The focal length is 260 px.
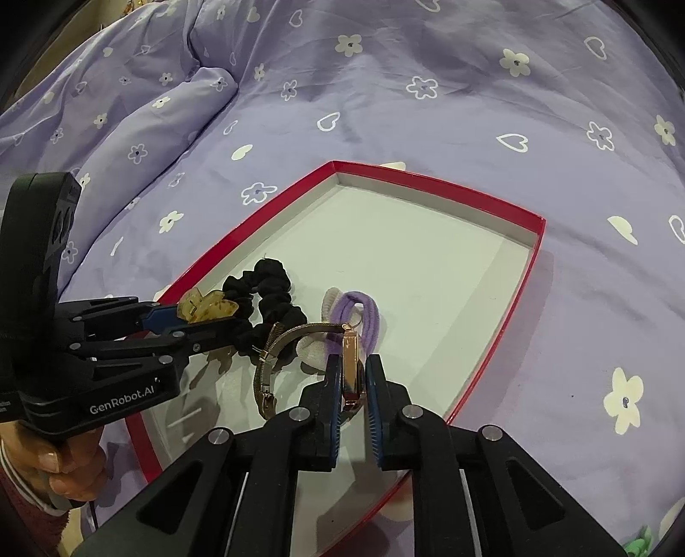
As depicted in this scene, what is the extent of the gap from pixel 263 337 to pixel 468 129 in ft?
0.94

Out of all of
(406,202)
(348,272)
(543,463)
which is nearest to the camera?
(543,463)

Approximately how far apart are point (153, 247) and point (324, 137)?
0.26m

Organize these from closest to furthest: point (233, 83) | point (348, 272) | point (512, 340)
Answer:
point (512, 340) → point (348, 272) → point (233, 83)

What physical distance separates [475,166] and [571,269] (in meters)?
0.13

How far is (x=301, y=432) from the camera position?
7.2cm

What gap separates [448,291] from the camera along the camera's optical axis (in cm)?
15.6

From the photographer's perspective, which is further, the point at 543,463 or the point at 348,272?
the point at 348,272

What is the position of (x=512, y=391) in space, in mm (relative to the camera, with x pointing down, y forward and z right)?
(50, 110, 85)

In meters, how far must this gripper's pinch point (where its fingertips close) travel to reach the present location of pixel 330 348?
0.02

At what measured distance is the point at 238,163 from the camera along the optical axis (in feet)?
1.06

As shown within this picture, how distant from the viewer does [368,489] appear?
0.10 metres

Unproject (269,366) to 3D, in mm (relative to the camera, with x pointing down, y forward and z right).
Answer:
(39, 134, -42)

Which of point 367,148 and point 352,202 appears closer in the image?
point 352,202

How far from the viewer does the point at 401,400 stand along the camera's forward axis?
0.09 m

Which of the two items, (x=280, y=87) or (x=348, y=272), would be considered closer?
(x=348, y=272)

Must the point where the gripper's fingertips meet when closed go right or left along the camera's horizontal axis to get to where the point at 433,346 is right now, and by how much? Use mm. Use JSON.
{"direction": "right", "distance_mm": 46}

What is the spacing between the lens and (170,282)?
0.720 ft

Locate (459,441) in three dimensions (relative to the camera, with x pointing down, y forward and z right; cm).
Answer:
(4.6, 6.8, 3.5)

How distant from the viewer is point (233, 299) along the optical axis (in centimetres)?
17.6

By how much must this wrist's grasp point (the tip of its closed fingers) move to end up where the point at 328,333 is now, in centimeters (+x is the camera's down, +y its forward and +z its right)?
(-1.6, 1.0, -1.1)

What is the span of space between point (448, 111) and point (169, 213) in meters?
0.40

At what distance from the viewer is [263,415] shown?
0.12 meters

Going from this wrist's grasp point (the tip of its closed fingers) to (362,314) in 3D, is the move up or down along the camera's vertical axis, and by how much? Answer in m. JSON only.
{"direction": "up", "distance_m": 0.025}

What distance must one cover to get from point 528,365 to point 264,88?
58.4 cm

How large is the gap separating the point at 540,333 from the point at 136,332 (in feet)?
0.83

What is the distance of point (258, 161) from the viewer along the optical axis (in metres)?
0.31
